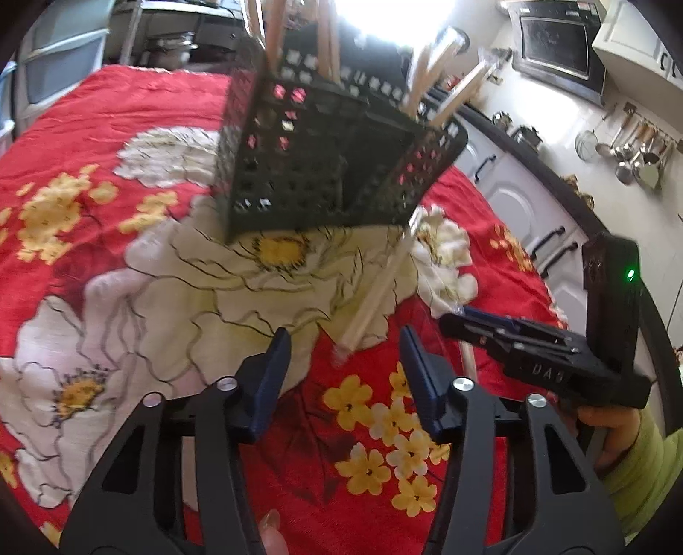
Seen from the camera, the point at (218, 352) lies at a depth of 4 inches.
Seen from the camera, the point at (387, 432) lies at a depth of 5 inches.
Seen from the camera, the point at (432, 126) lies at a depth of 6 inches.
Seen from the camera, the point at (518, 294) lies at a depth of 11 inches.
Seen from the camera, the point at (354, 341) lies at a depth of 6 inches.
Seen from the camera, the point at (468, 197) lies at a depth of 16 inches.
